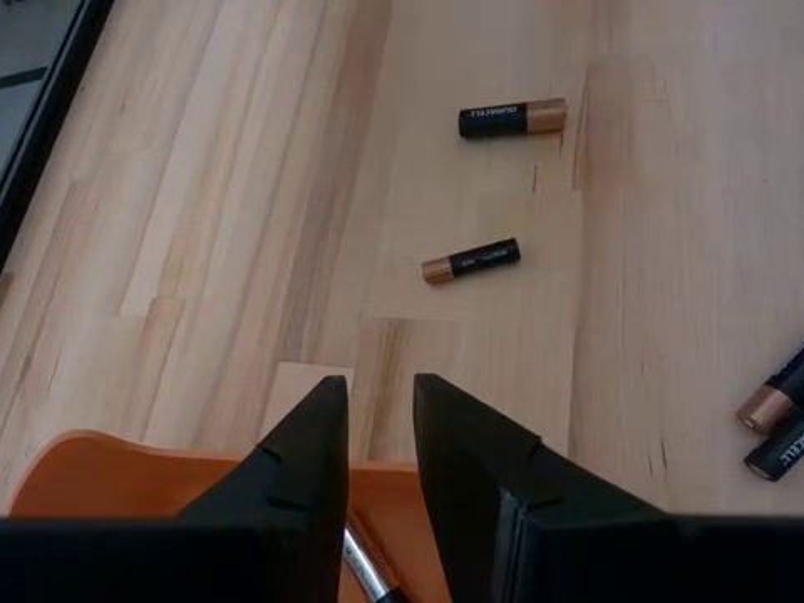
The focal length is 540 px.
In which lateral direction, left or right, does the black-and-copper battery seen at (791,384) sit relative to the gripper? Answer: Right.
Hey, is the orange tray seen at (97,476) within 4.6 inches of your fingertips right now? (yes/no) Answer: No.
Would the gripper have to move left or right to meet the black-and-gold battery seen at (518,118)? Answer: Right.
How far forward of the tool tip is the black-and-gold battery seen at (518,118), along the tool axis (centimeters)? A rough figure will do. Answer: 17 centimeters.
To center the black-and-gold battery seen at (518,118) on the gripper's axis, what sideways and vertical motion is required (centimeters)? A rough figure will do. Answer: Right by 8 centimeters, up by 5 centimeters.
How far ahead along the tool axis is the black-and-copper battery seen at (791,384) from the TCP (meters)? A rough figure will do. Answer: 0.06 meters.
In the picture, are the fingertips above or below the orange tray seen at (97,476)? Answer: Above.
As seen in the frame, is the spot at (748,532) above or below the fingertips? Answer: Below.
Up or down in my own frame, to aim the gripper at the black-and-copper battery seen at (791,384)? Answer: Down.
